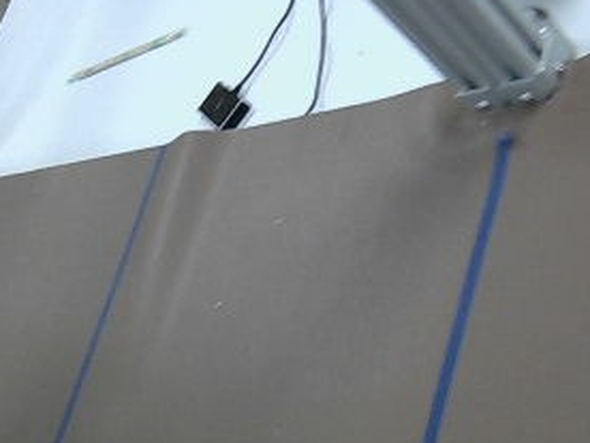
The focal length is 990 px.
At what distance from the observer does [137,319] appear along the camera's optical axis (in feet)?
2.633

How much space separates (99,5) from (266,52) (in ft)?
1.301

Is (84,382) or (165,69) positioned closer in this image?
(84,382)

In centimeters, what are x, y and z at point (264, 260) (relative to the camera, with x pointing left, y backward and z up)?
(2.4, -74.6, -2.9)

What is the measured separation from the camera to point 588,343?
55.3 cm

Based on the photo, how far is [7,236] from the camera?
99.6cm

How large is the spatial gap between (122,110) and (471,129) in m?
0.609

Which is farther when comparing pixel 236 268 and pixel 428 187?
pixel 236 268

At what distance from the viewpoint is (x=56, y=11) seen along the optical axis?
1.441 m

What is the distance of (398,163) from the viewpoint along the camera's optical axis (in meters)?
0.712

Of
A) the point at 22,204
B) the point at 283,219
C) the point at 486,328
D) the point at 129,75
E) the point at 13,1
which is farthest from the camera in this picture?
the point at 13,1

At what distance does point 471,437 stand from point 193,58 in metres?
0.707

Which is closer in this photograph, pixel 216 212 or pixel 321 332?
pixel 321 332

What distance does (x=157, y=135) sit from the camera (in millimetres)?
1124

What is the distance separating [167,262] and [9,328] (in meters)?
0.198

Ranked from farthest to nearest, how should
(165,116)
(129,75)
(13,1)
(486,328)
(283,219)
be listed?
1. (13,1)
2. (129,75)
3. (165,116)
4. (283,219)
5. (486,328)

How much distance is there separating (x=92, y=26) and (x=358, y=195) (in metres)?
0.752

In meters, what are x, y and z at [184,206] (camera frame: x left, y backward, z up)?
(0.094, -0.842, 0.012)

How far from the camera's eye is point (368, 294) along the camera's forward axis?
2.188 ft

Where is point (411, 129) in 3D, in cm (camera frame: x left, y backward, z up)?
(-8.4, -72.3, 6.6)

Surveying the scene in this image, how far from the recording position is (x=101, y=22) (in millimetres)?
1344

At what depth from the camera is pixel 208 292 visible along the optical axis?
768 mm

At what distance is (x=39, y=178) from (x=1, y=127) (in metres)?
0.392
